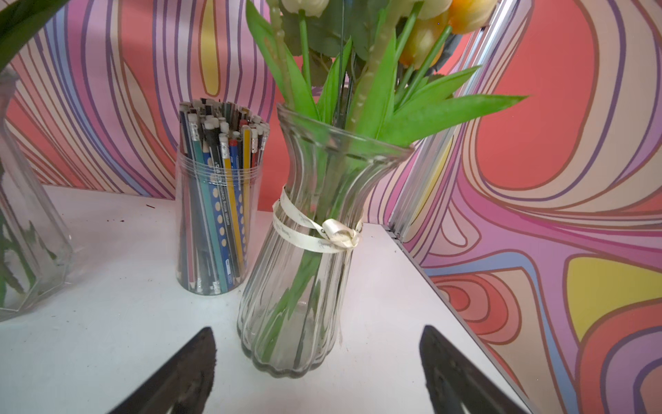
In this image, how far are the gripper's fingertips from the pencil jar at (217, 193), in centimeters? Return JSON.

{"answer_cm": 17.0}

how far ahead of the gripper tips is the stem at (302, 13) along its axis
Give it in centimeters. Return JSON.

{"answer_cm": 13.2}

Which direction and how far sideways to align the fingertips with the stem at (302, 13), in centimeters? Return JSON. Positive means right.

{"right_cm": -1.3}

